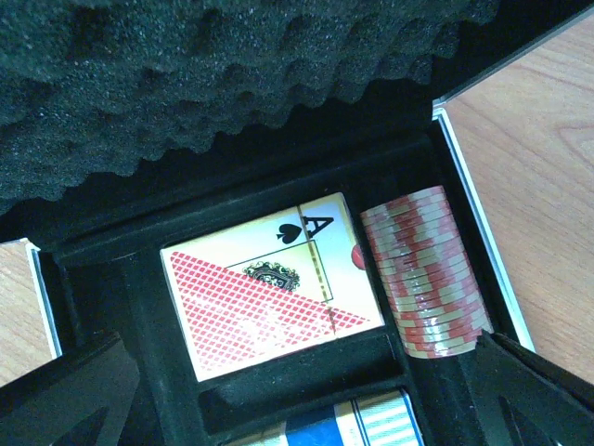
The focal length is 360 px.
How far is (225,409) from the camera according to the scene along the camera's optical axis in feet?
0.565

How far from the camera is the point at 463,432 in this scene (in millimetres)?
163

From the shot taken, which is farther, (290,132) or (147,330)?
(147,330)

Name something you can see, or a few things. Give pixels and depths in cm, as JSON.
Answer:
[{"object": "red deck", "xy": [269, 288], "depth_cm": 16.8}]

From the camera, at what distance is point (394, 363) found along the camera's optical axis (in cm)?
17.1

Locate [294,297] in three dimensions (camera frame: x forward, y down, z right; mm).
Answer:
(167, 35, -1)

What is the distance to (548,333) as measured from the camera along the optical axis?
187 mm

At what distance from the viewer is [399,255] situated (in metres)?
0.152

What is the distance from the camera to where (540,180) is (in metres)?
0.194

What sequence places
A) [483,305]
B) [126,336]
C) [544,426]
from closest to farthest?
1. [544,426]
2. [483,305]
3. [126,336]

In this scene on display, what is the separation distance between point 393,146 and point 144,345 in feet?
0.493

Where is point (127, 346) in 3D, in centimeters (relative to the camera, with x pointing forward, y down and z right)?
(17.2, 5.9, -8.1)

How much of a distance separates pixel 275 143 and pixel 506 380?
0.117m

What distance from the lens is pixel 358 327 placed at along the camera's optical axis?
166 mm

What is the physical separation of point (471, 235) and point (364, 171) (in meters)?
0.056

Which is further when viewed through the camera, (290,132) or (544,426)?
(290,132)

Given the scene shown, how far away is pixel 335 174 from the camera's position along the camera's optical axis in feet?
0.535

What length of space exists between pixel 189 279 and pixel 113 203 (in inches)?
1.86
